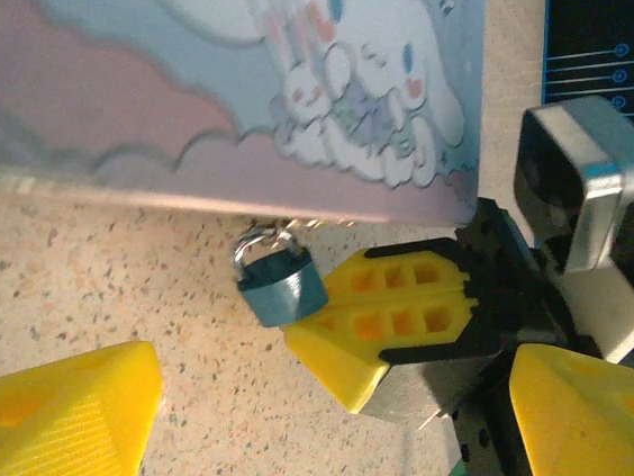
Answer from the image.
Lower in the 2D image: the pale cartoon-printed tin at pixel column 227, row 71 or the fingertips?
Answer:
the fingertips
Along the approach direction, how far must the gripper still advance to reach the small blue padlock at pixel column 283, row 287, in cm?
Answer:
3.9 centimetres
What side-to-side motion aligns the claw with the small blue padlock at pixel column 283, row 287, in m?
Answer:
0.015 metres to the left
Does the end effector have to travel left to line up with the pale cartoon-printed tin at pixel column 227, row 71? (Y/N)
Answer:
Y
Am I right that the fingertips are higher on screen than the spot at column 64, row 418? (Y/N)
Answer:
Y
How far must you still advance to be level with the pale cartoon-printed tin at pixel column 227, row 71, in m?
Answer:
0.012 metres
